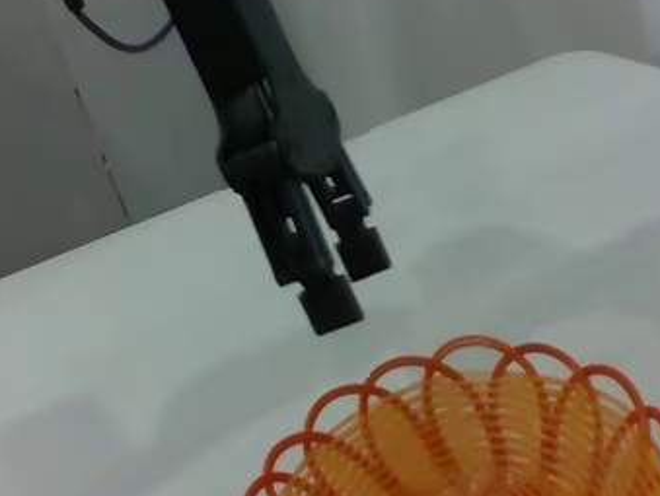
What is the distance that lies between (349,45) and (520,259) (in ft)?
3.44

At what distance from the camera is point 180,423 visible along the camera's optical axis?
1.829 ft

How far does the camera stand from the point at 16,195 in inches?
82.32

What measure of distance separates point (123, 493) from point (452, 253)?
23.2 cm

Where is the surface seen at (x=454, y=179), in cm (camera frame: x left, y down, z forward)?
(-7.8, -4.3, 74.1)

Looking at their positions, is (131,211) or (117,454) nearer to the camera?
(117,454)

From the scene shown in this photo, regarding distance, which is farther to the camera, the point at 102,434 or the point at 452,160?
the point at 452,160

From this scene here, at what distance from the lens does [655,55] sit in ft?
2.81

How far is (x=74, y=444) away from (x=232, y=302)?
134 millimetres

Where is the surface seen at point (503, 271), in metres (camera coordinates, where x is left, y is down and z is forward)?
(-0.090, 0.012, 0.616)

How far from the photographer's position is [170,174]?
2126 millimetres

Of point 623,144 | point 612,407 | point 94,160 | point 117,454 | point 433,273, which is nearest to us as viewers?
point 612,407

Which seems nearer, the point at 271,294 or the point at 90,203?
the point at 271,294

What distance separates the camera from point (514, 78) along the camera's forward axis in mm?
885

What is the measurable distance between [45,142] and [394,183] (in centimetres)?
141.6

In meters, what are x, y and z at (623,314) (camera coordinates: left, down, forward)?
(-0.137, 0.031, 0.550)

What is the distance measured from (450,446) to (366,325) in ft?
0.66

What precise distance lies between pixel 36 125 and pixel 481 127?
54.46 inches

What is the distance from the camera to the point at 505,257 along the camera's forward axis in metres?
0.63

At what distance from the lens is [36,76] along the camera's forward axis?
6.592ft

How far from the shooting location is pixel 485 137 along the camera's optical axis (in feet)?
2.60

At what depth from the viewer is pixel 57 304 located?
0.72 metres

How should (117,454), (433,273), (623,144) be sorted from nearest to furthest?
(117,454), (433,273), (623,144)
